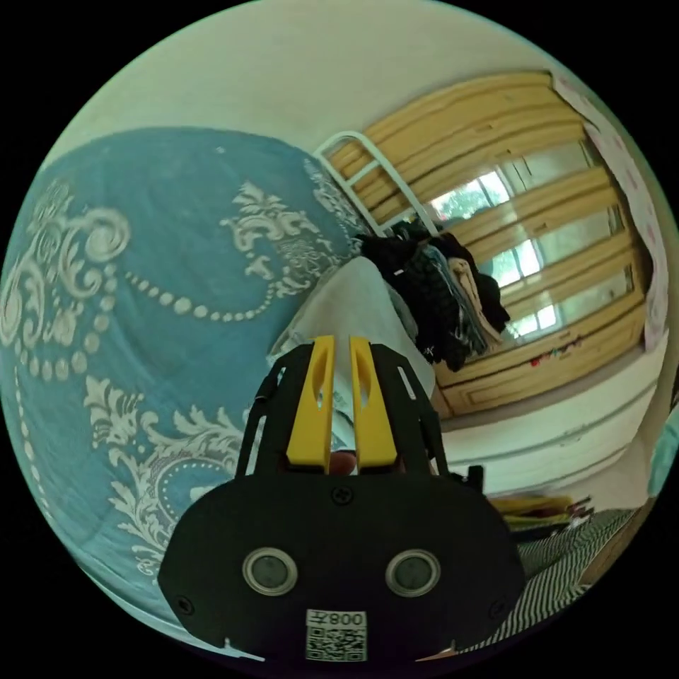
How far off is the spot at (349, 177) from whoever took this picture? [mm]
808 mm

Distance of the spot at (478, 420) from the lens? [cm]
144.9 cm

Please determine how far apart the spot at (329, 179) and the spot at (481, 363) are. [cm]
145.1 cm

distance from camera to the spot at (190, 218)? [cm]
24.1 cm

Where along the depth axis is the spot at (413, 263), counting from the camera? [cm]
53.3 cm

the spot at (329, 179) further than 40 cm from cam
Yes

